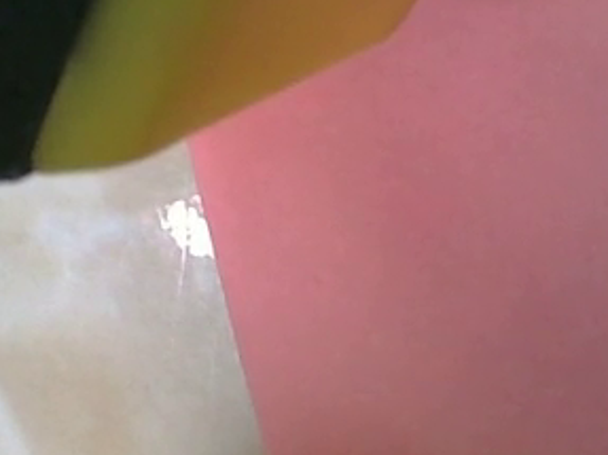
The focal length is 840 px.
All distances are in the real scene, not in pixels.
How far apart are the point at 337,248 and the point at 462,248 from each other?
1.2 centimetres

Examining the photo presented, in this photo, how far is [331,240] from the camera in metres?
0.080

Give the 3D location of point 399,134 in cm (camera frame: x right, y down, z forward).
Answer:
(0.8, -0.8, 7.5)

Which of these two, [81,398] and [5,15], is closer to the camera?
[5,15]

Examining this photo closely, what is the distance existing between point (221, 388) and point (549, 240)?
0.038 meters

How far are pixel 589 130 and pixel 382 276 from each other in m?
0.021

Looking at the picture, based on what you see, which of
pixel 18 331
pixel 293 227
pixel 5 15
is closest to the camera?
pixel 5 15

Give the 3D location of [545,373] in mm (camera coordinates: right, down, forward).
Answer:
(20, 12, 72)

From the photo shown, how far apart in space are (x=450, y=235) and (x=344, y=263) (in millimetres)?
11

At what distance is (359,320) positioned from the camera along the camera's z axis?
0.261 ft

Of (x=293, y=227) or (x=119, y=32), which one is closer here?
(x=119, y=32)

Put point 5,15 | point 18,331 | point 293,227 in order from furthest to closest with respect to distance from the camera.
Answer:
1. point 18,331
2. point 293,227
3. point 5,15

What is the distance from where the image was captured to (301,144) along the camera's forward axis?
0.079 metres

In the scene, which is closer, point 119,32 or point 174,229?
point 119,32

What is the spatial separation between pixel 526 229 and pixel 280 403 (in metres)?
0.031

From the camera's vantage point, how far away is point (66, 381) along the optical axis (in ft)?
0.329

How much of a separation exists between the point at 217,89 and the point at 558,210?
0.038 metres

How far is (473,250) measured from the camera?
73 mm

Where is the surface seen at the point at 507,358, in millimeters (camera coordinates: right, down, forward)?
(17, 11, 74)

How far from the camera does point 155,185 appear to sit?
0.089 metres

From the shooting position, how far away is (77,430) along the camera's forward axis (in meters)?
0.101

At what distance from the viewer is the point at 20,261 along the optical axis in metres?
0.101

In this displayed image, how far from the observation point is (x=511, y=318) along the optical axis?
0.073 metres
